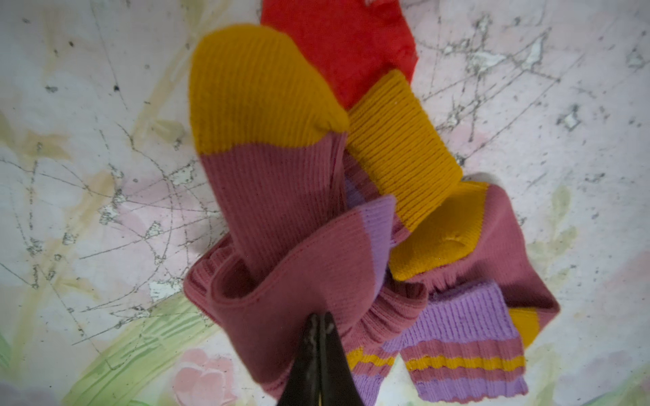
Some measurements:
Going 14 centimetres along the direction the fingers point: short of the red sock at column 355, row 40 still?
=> Nope
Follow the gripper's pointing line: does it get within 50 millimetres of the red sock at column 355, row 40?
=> Nope
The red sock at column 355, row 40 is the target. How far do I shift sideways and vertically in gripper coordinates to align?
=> Right: 1.6 centimetres, then up: 10.1 centimetres
